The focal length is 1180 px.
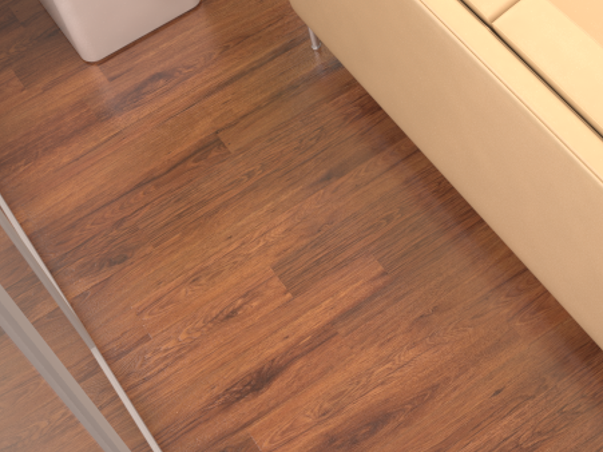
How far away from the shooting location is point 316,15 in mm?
3316

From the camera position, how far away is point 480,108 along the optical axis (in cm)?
259

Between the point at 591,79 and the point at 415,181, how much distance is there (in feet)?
3.30

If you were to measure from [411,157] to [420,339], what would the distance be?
1.92 ft

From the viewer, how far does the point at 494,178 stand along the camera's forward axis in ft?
9.03

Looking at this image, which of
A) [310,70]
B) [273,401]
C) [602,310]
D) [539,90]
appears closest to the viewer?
[539,90]

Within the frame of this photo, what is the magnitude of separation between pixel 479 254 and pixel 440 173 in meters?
0.29

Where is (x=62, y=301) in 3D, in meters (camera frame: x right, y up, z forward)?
(-0.56, -0.18, 2.86)

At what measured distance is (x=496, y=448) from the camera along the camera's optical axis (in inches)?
111

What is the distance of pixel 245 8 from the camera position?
3.79 metres

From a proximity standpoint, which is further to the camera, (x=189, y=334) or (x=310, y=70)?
(x=310, y=70)

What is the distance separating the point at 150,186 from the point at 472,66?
1263mm

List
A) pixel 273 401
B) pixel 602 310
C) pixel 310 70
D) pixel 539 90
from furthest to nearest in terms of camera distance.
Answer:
pixel 310 70, pixel 273 401, pixel 602 310, pixel 539 90

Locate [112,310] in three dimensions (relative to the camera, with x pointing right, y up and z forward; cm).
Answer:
(-51, -23, 325)

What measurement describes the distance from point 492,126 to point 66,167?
1.47 meters

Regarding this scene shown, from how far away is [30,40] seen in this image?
3.86m

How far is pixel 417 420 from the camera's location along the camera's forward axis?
9.54 ft

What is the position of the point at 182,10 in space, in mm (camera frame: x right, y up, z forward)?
(-369, 676, 3794)

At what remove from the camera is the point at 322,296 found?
3.16 meters

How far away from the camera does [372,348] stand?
304cm

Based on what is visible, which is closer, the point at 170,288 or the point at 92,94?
the point at 170,288

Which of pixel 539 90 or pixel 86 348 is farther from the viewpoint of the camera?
pixel 86 348

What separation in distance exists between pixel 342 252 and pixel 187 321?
0.46 meters
